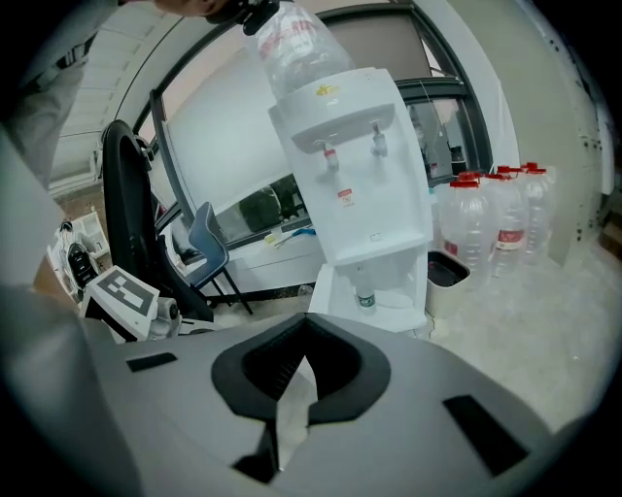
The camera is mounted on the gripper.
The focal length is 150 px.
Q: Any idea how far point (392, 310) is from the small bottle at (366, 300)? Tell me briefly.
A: Point (392, 310) and the small bottle at (366, 300) are 0.130 m apart.
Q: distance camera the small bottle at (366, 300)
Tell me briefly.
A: The small bottle at (366, 300) sits 0.502 m from the camera.
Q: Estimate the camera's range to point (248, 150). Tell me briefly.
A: The distance from the camera to point (248, 150) is 0.962 m.
